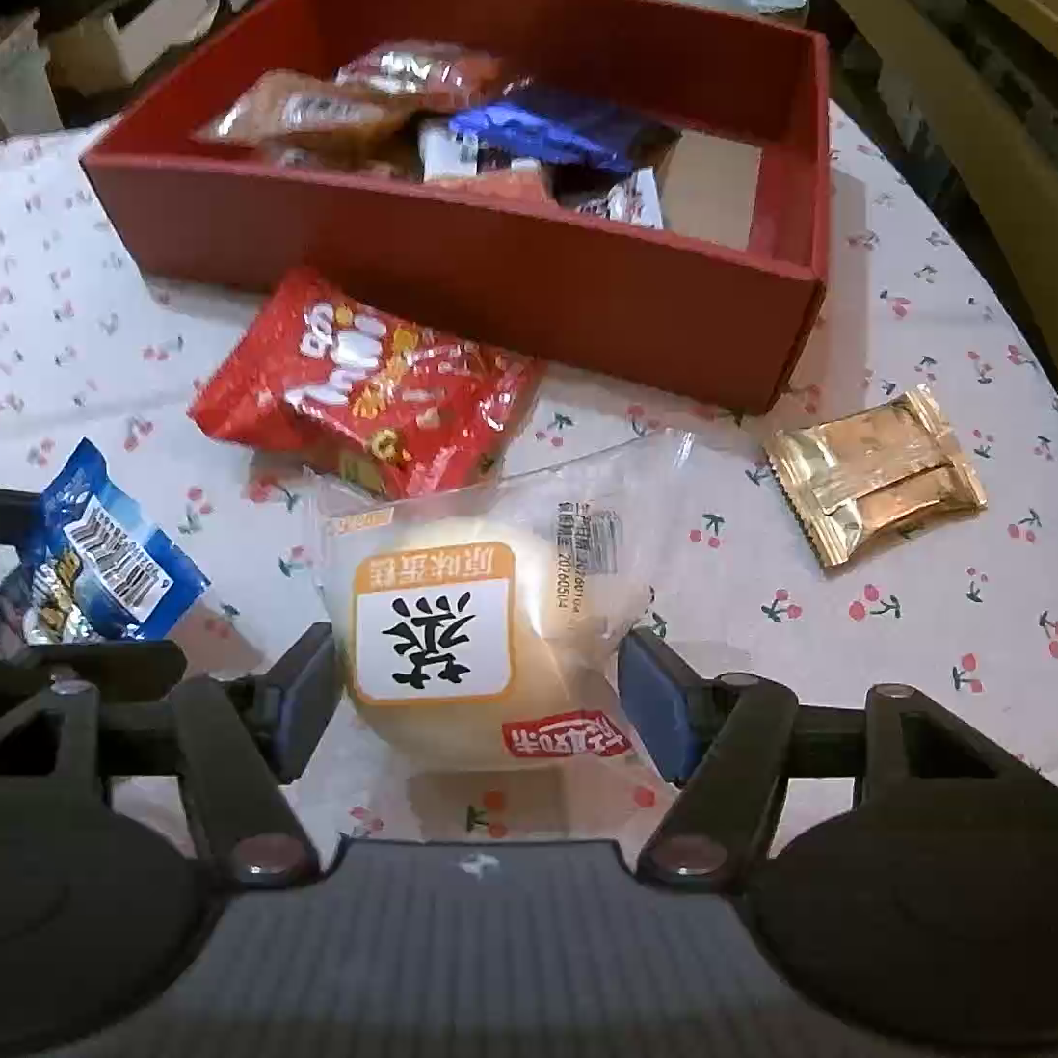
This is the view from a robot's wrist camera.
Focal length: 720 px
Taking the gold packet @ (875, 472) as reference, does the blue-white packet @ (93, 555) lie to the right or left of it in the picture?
left
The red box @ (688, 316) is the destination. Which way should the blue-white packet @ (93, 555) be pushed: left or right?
right
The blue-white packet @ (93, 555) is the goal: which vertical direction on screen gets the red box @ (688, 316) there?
down
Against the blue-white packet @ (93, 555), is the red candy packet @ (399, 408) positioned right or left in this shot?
right
